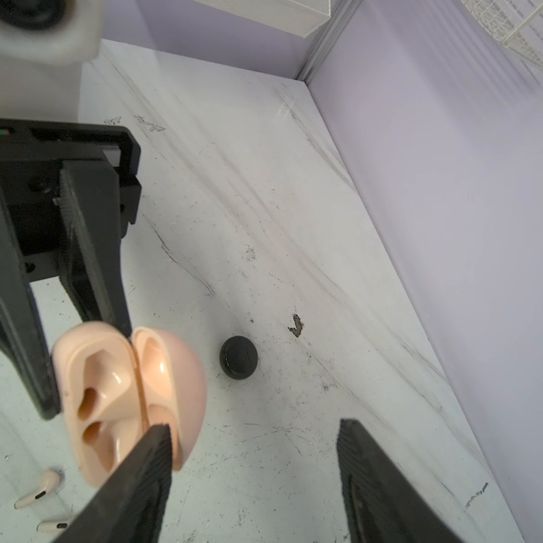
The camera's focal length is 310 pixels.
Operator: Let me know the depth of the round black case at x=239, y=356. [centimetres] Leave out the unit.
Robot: 37.3
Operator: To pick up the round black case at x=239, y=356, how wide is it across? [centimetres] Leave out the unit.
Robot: 4.8
